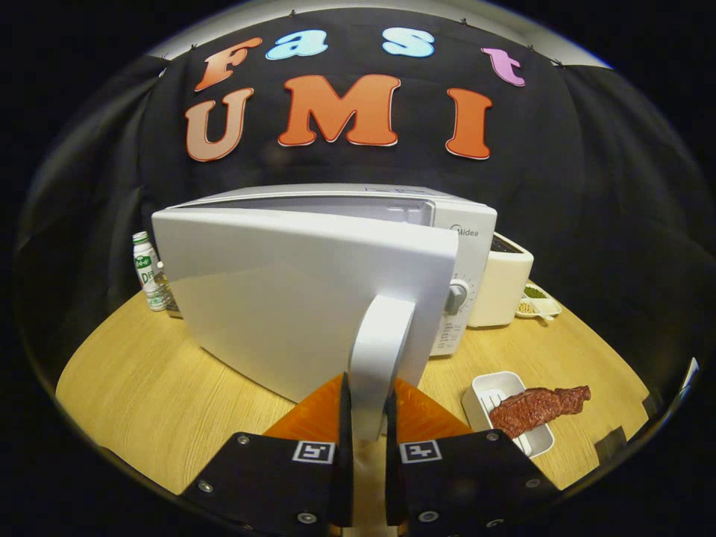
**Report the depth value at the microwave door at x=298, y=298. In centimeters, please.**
15 centimeters

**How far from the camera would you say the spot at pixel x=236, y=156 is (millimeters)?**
627 millimeters

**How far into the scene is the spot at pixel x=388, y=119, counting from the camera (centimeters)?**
56 centimeters

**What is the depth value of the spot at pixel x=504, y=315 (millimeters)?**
383 millimeters

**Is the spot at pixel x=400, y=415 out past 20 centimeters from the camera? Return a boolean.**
False

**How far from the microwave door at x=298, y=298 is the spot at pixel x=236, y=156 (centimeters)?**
73 centimeters

